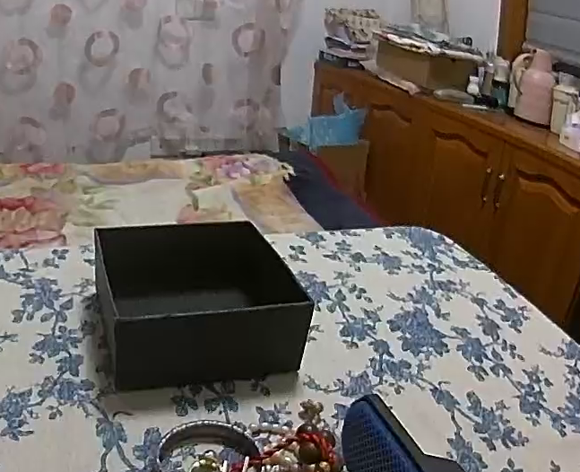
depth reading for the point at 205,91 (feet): 7.5
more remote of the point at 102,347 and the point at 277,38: point at 277,38
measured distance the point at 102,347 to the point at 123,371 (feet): 0.2
